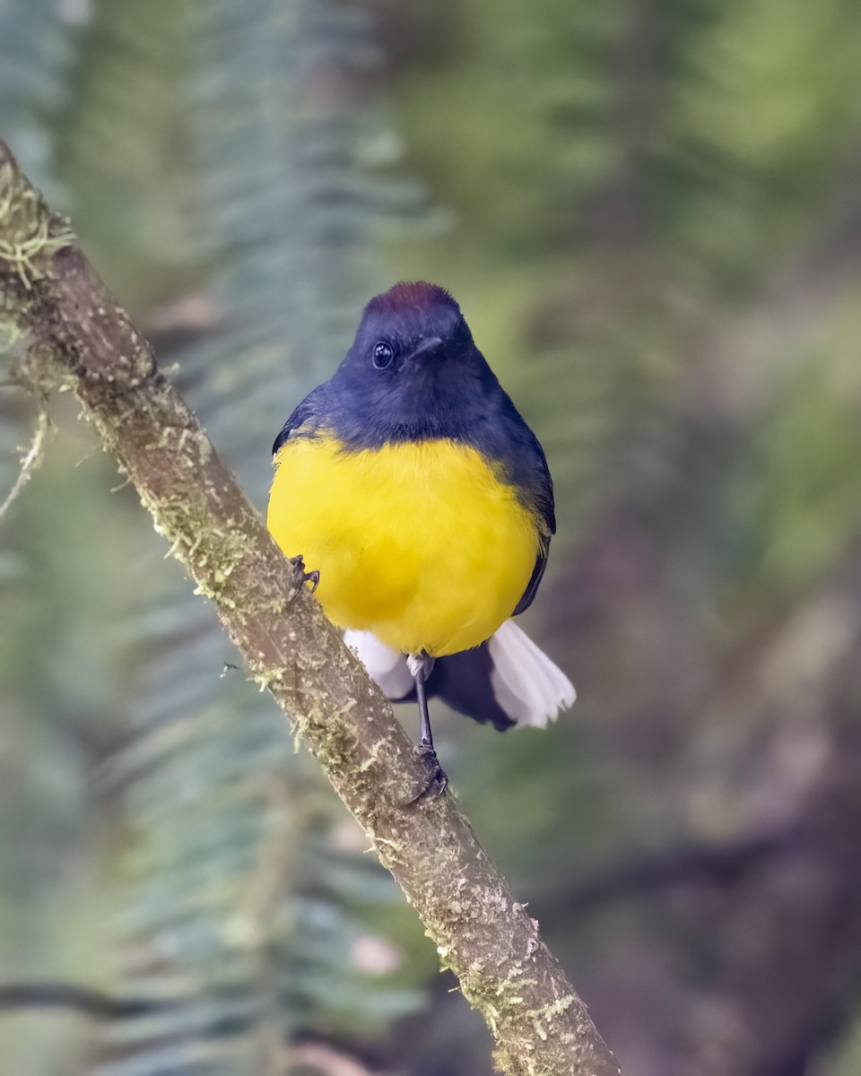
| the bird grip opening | 5 centimeters |
